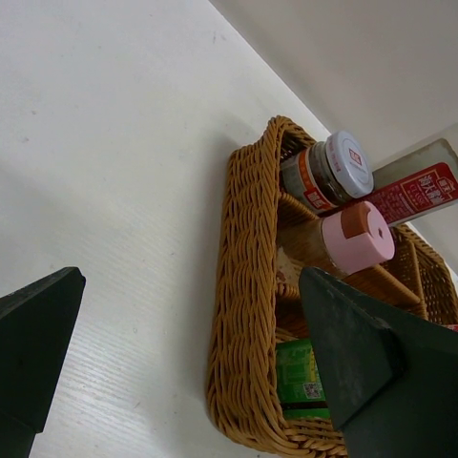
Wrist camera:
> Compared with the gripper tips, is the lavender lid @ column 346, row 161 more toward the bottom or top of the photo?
Top.
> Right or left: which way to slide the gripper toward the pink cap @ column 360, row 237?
Right.
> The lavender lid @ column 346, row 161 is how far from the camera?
312 mm.
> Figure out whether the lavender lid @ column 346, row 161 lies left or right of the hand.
Right.
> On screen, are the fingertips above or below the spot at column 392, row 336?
Above.
